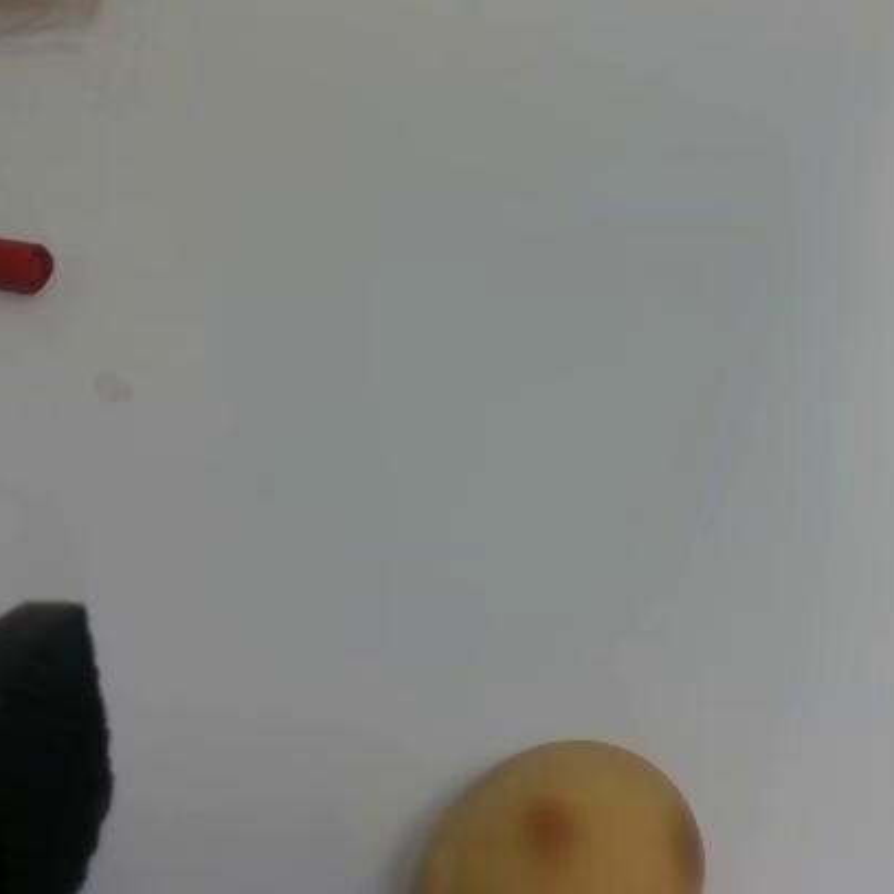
Query: Before grasping the round tan fruit seen at (561, 833), should you move the gripper right? Yes or no?
Result: no
Query: Please tell me the depth of the round tan fruit seen at (561, 833) as seen from the camera. Answer in a sentence.
Result: The round tan fruit seen at (561, 833) sits about 12.2 inches away.
